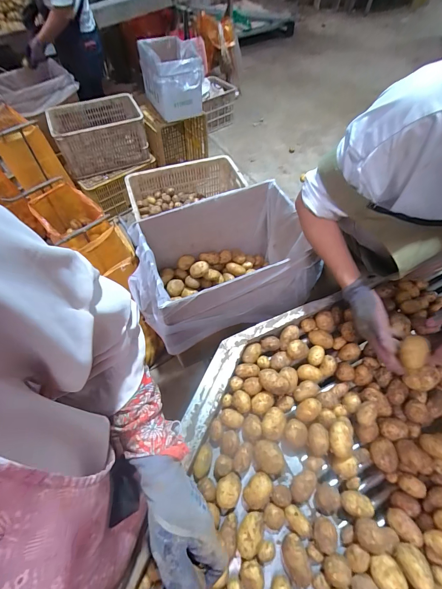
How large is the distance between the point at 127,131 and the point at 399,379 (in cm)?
188.3

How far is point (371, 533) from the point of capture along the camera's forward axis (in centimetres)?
43.8

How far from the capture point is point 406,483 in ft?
1.62

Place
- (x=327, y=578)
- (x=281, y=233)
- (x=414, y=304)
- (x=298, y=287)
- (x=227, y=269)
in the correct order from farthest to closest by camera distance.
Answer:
(x=227, y=269) → (x=281, y=233) → (x=298, y=287) → (x=414, y=304) → (x=327, y=578)

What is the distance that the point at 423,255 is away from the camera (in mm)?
456

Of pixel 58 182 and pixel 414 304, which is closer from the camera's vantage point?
pixel 414 304

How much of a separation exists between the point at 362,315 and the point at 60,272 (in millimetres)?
484

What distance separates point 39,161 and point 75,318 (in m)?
1.76

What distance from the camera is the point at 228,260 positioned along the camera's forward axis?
92.8cm

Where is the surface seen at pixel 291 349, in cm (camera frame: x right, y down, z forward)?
(14.9, 11.7, 59.9)

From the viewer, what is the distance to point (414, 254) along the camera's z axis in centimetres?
46.1

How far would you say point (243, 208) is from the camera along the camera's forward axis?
0.81 meters

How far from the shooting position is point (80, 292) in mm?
205

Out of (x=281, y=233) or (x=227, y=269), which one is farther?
(x=227, y=269)

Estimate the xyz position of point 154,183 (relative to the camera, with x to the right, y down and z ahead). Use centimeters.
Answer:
(-33.5, -55.4, 141.2)

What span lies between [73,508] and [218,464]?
36.2 centimetres

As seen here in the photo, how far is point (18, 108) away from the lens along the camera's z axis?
183.7 cm

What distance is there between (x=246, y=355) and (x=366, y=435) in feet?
0.89

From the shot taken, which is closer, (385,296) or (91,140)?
(385,296)

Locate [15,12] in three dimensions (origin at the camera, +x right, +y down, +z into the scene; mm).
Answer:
(-1290, -1774, 1776)

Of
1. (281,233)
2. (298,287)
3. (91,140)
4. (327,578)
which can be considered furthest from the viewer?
(91,140)

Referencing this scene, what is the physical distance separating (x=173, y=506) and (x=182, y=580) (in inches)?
2.71

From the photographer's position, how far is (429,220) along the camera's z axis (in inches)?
18.43
